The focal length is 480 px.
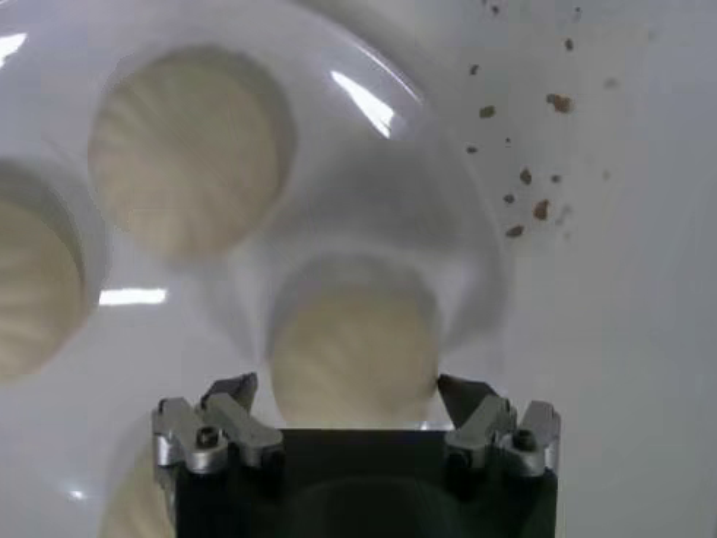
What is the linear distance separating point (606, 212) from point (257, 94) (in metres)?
0.196

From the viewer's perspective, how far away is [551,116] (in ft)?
0.838

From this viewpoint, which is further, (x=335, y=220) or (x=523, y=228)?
(x=523, y=228)

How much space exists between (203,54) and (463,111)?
12.8cm

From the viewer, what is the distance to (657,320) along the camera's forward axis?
28.6 cm

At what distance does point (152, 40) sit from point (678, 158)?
27.5 centimetres

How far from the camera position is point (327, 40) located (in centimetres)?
20.7

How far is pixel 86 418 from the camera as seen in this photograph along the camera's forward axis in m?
0.220

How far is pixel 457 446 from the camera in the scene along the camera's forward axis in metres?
0.153

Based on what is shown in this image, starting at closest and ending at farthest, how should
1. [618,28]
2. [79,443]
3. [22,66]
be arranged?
[22,66] → [79,443] → [618,28]

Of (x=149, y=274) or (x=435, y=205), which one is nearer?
(x=149, y=274)

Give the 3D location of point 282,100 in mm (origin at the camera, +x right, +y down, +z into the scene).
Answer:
(-34, -76, 213)

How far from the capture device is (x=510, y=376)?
0.887ft

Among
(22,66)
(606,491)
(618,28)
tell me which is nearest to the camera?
(22,66)

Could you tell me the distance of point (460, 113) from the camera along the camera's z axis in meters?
0.245

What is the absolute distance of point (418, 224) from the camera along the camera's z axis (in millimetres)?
241

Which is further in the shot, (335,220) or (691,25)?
(691,25)

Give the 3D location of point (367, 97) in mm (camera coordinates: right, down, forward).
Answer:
(4, -79, 220)

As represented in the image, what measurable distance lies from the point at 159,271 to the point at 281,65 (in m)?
0.109

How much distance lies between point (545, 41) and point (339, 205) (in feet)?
0.444

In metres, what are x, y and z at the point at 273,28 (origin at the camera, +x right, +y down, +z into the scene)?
(-0.036, -0.102, 0.200)

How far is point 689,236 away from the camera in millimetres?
282
